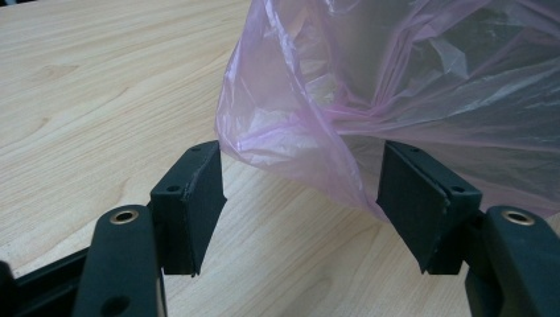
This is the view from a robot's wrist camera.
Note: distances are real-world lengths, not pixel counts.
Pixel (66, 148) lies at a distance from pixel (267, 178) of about 144 mm.
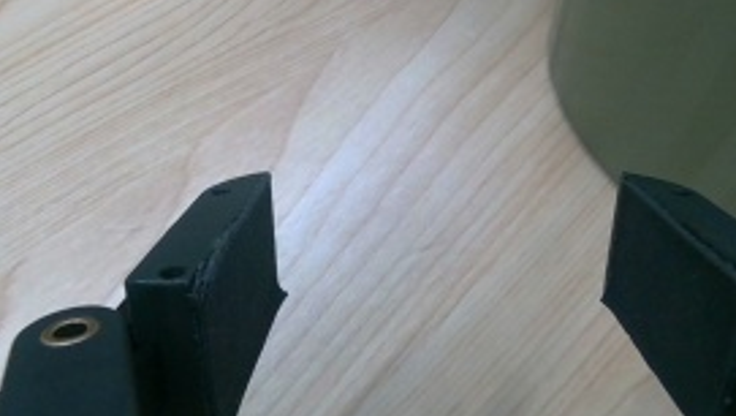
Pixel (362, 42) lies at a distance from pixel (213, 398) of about 143 mm.
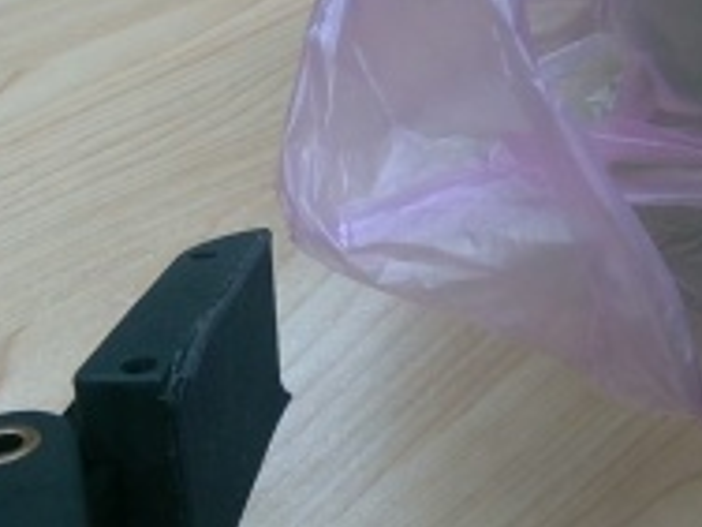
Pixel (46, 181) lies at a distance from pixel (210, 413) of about 167 mm.
